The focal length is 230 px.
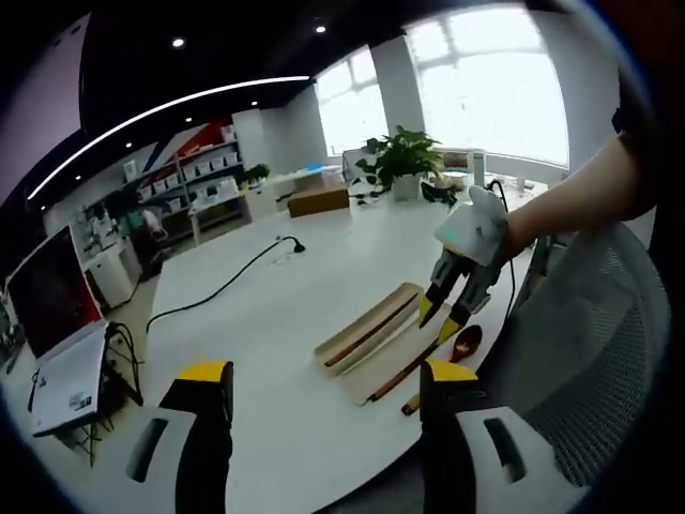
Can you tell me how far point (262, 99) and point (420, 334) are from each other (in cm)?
652.1

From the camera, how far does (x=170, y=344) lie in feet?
1.346

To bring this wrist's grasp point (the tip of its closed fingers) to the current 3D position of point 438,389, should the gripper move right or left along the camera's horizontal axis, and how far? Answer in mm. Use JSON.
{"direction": "right", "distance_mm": 47}

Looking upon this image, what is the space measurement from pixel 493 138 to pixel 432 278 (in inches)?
100.86

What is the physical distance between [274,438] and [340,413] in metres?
0.098

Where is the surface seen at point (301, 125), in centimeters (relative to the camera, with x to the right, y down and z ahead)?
(-79.7, -327.8, 481.9)

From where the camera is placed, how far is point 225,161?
4.765m

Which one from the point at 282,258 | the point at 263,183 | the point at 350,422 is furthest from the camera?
the point at 263,183

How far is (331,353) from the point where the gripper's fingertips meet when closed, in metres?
0.237

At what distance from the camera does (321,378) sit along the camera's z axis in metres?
0.309

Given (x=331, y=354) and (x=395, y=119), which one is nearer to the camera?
(x=331, y=354)

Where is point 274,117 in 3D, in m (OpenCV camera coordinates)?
(-1.618, -3.888, 5.152)

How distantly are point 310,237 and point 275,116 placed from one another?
5987mm

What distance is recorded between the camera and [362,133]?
3460 millimetres

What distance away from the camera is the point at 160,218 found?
4322 millimetres

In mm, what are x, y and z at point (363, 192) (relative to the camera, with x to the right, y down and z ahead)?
(140, -321, 1038)

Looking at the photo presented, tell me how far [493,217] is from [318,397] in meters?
0.310

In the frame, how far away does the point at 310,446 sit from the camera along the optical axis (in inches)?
8.35

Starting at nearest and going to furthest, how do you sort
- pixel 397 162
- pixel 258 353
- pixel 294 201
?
pixel 258 353
pixel 397 162
pixel 294 201

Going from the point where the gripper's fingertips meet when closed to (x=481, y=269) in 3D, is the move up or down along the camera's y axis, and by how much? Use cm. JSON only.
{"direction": "up", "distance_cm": 3.9}

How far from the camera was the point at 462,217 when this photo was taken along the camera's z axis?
0.201m

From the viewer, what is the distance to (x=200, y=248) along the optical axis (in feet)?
3.298

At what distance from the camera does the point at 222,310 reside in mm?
510

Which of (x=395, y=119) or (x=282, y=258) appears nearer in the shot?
(x=282, y=258)

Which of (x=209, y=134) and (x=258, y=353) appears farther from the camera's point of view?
(x=209, y=134)

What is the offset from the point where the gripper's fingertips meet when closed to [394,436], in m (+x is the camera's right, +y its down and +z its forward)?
(0.076, 0.164, 0.083)

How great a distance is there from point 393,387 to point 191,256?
1034mm
